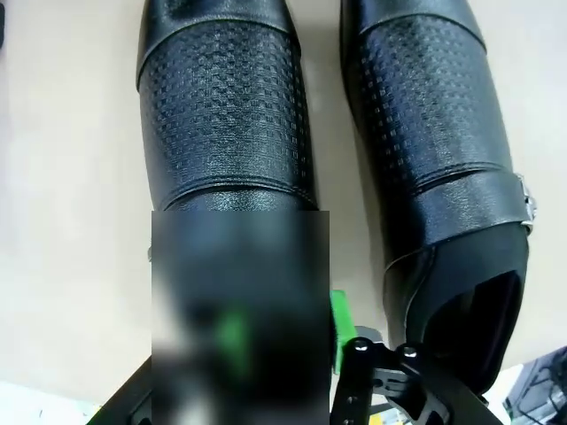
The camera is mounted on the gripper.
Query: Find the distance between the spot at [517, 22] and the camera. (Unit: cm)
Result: 14.3 cm
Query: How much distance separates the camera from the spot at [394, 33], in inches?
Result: 4.5 in
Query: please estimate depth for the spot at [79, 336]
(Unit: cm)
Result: 24.1 cm
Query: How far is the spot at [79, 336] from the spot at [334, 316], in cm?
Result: 25.6 cm
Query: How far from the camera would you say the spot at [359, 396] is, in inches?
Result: 3.3 in
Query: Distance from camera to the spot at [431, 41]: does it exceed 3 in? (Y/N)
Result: Y
